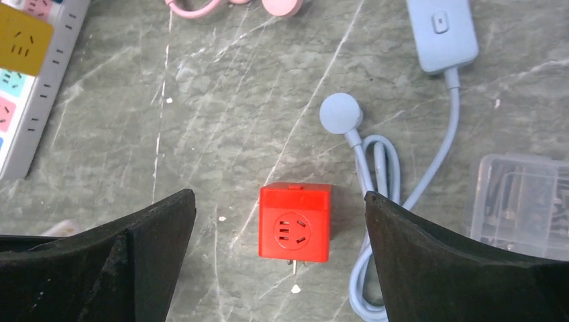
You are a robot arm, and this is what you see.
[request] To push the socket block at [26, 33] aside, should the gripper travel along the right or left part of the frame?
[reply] Left
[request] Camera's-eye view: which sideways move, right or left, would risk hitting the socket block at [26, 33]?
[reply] Left
